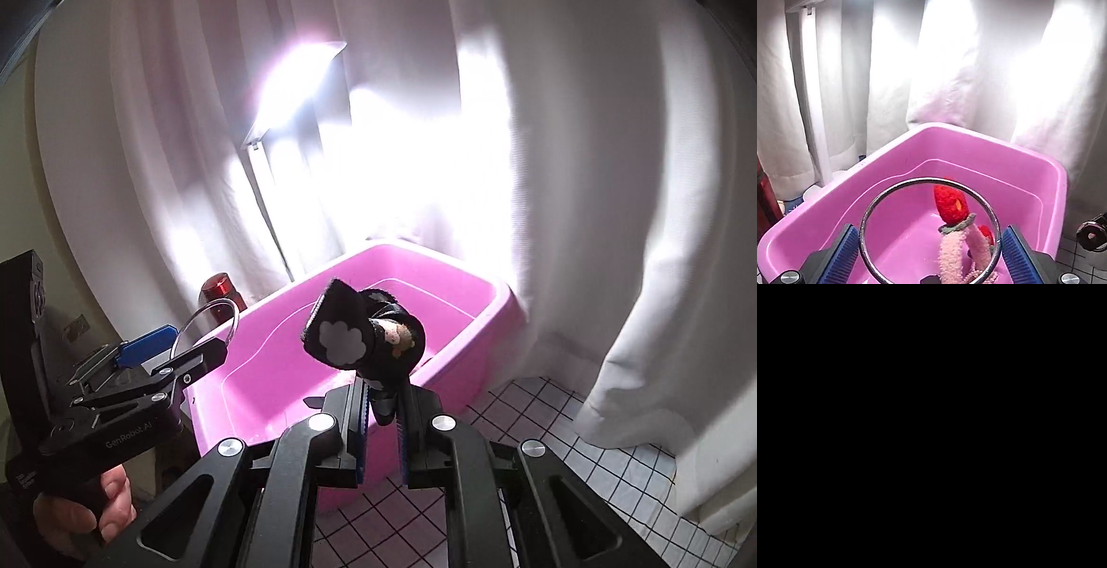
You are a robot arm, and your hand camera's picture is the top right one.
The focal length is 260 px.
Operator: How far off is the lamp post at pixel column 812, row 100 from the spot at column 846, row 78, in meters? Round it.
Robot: About 0.13 m
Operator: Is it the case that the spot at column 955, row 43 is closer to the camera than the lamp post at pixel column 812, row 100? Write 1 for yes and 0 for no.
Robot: 1
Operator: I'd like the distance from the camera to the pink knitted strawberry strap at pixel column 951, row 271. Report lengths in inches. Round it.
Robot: About 10 in
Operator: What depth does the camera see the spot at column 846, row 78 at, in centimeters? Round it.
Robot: About 53 cm
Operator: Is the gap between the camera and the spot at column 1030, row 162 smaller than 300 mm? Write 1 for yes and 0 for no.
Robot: 0
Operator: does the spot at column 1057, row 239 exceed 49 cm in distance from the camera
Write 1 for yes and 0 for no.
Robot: 0
